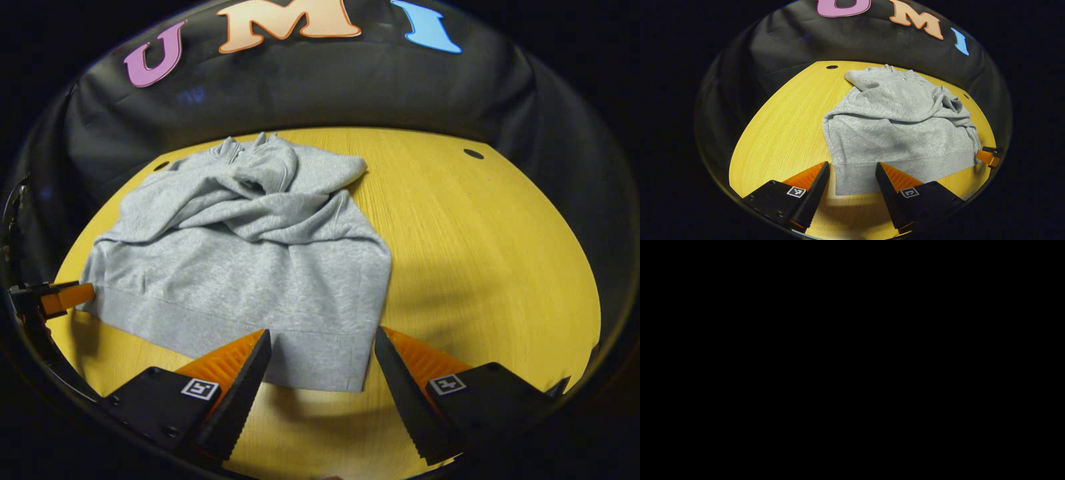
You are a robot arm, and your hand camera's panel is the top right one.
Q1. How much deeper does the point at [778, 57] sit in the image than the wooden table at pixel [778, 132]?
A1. 0.198 meters

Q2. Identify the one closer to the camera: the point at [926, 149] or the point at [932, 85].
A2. the point at [926, 149]

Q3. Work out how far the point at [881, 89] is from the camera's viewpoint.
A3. 0.207 meters

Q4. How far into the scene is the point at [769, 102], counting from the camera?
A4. 0.248 meters

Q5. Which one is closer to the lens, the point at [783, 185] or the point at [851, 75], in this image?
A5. the point at [783, 185]

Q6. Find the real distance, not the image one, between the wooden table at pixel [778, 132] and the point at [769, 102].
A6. 0.155 meters

